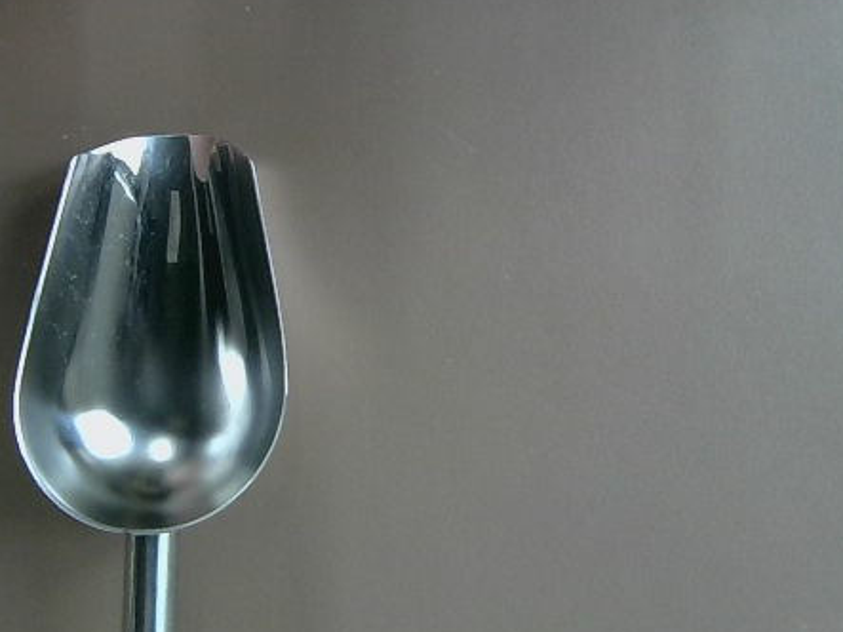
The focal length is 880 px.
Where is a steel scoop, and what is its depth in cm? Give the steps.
Pixel: (153, 362)
Opposite edges: (14, 386), (274, 445)
Span in pixels = √((274 − 14)² + (445 − 386)²) = 267 px
True span ≈ 9.7 cm
Depth = focal length × true span / span in pixels = 880 × 9.7 / 267 = 32.0 cm
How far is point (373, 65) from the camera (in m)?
0.350
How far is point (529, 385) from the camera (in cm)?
34.7
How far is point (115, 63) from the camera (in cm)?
35.4
